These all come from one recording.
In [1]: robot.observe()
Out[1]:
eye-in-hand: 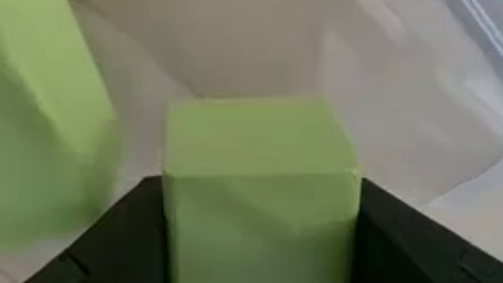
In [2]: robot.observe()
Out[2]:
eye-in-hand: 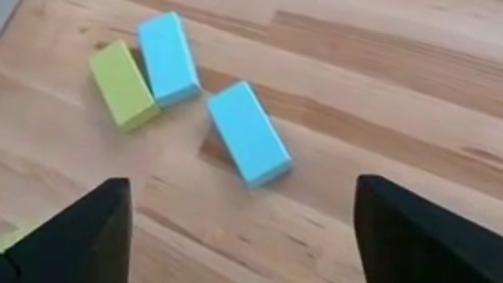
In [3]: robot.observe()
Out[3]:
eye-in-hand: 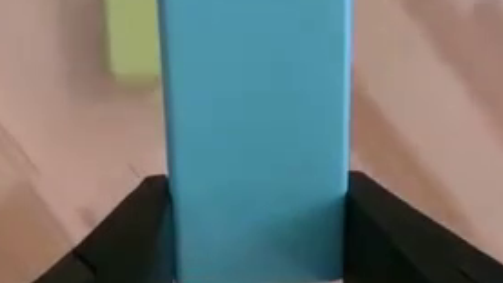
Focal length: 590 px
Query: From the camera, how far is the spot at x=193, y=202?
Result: Around 94 mm.
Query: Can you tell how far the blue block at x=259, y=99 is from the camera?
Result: Around 90 mm.
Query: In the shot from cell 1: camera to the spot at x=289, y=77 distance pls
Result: Around 130 mm.
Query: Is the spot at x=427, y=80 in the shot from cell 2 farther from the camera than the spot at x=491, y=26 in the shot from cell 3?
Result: Yes.
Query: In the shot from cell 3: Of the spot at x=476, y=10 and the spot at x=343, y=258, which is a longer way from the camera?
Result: The spot at x=476, y=10.
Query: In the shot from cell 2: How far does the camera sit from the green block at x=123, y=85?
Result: Around 387 mm.
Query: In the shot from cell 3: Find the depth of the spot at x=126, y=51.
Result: Around 182 mm.
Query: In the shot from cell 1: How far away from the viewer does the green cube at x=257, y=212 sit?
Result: Around 84 mm.
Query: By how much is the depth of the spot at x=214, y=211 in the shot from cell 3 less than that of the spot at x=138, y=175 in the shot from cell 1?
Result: 49 mm.
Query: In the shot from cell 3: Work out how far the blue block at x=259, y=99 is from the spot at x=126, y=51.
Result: Around 103 mm.
